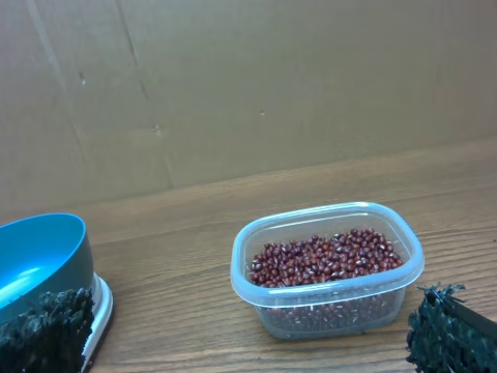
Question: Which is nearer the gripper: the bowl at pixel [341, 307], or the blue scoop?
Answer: bowl

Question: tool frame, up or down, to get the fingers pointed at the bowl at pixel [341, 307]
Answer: down

